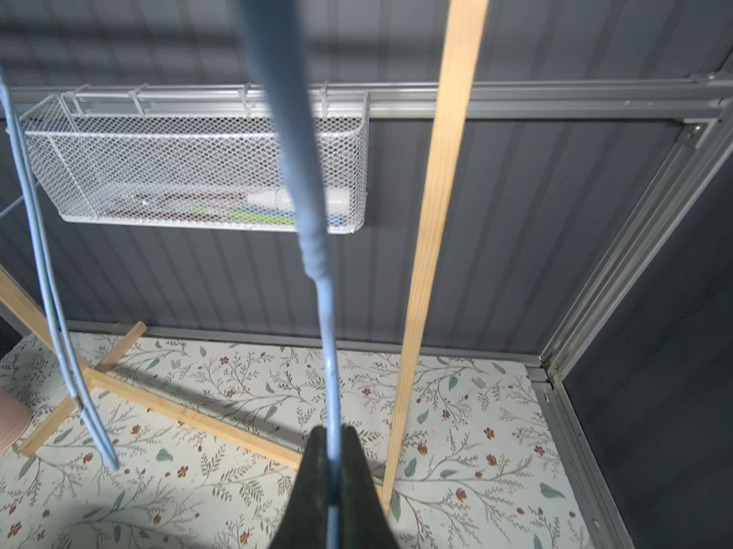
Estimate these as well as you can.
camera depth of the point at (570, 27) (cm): 33.5
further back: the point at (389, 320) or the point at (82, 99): point at (389, 320)
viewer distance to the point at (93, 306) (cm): 66.3
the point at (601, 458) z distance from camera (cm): 56.5
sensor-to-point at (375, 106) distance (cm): 36.0
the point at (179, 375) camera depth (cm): 59.0
